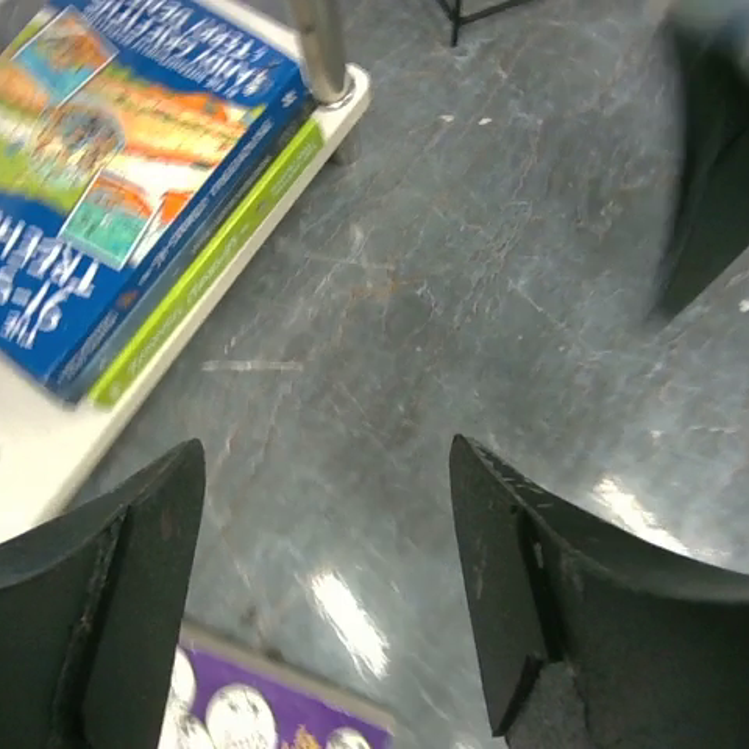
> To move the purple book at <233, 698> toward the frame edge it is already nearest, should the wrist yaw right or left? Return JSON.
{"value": "right"}
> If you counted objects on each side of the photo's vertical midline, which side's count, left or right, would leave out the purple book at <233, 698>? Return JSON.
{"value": "right"}
